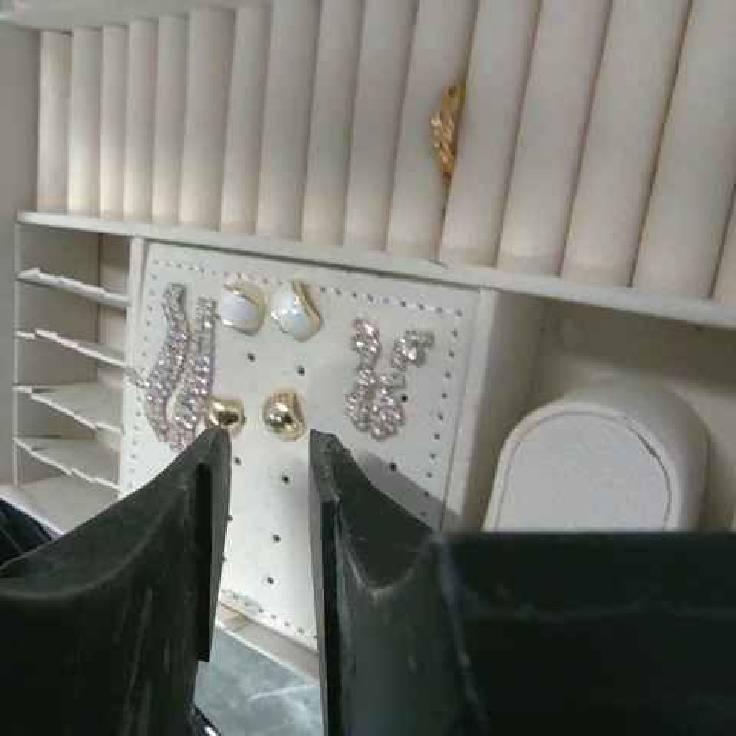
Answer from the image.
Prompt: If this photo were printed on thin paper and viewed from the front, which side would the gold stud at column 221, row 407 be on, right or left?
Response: left

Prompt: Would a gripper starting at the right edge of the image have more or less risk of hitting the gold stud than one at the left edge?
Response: less

